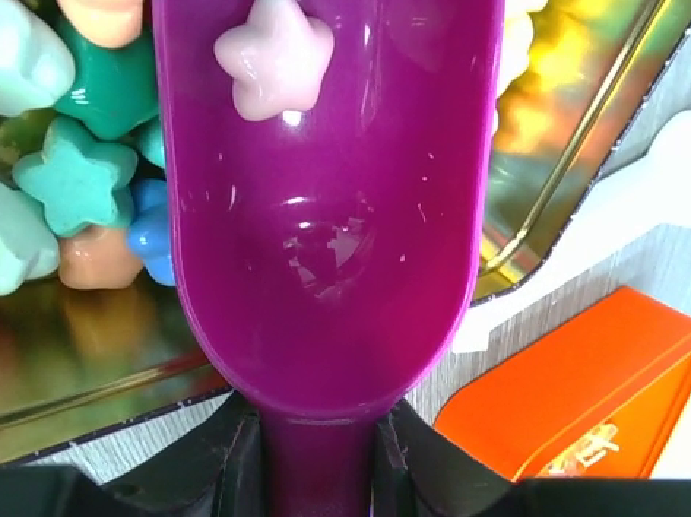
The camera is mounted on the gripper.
Edge to edge, the pale pink candy near (276, 56) spans 2.2 cm.
For the scoop near (325, 222) versus the pale pink candy near (276, 56), the deeper object is the scoop.
